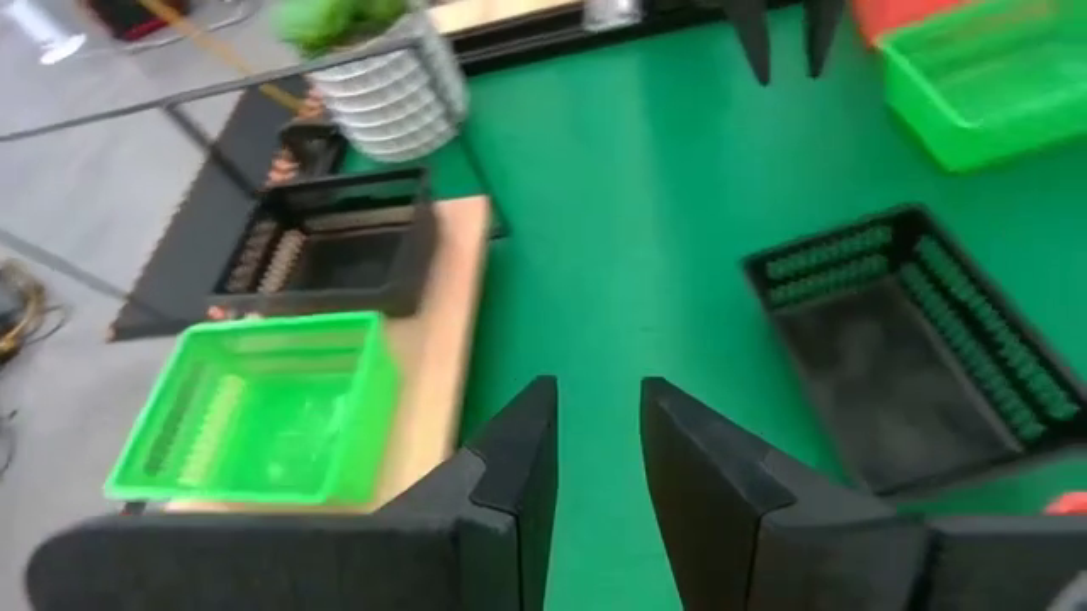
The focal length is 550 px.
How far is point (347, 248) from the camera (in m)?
0.454
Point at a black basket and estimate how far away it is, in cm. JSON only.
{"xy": [945, 396], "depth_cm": 31.1}
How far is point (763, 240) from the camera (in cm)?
40.3
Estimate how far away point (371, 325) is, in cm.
33.3
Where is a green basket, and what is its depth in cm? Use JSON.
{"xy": [265, 418], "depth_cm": 38.2}
